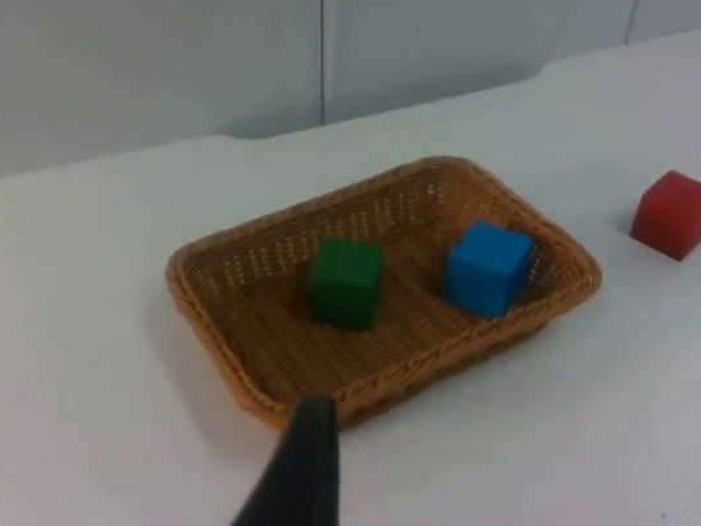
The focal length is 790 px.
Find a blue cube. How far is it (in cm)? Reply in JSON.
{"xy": [488, 263], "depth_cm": 59.9}
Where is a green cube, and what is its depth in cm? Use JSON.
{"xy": [344, 285], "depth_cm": 58.9}
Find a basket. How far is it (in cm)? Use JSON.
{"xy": [238, 282], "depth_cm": 64.3}
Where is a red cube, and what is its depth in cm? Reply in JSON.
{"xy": [667, 220], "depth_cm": 67.4}
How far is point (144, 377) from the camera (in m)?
0.603
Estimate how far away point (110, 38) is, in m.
0.753
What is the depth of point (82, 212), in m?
0.761
